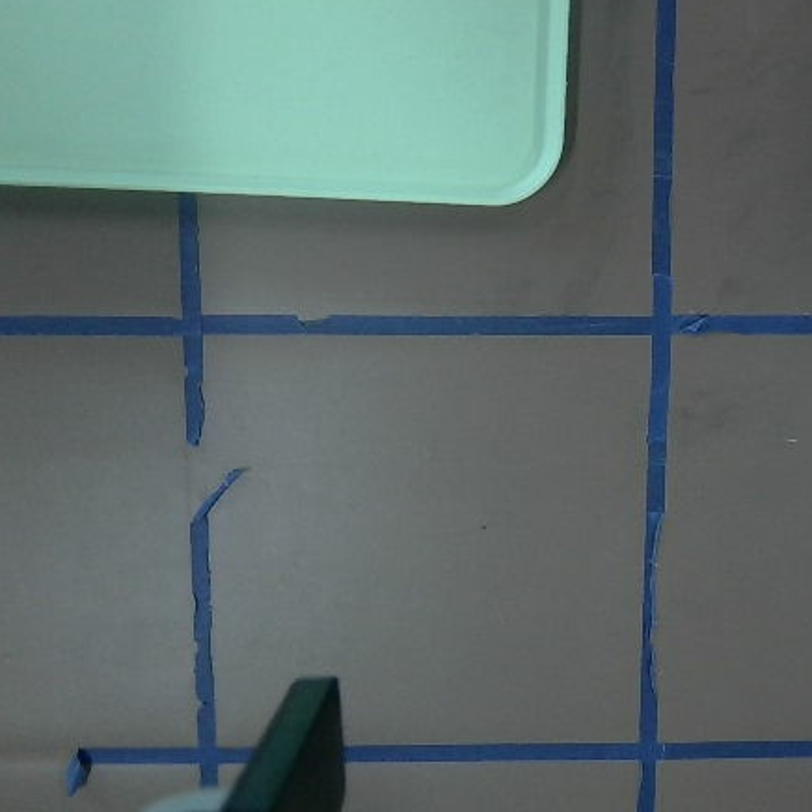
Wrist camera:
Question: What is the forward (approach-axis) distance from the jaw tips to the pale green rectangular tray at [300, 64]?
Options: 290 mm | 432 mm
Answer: 290 mm

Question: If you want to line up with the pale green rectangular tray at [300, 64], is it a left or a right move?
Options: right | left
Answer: left

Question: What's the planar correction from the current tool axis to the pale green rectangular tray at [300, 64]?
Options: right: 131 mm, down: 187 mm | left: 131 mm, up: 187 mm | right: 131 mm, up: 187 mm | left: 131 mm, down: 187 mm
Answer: left: 131 mm, up: 187 mm

